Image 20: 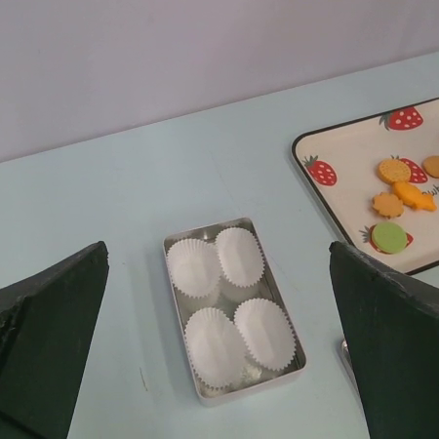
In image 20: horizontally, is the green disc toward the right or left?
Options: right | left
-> right
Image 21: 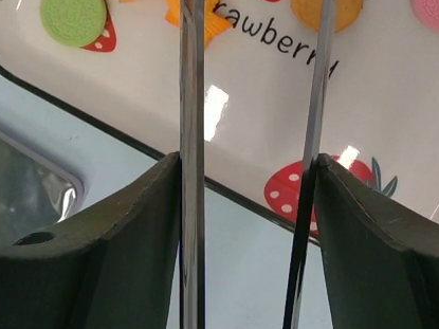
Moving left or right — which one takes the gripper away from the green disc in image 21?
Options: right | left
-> right
